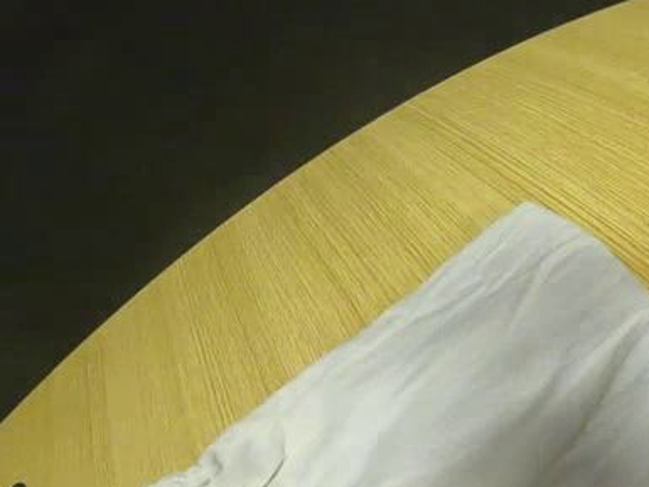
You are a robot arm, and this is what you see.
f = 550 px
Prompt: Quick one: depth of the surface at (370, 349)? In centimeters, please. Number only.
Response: 29.6

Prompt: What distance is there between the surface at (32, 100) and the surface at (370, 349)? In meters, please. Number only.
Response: 0.315

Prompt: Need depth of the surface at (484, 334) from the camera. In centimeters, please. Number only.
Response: 24.6

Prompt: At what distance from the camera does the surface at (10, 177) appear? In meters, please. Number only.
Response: 0.379

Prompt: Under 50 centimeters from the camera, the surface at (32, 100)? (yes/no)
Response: yes

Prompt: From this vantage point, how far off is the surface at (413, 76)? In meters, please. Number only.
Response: 0.488

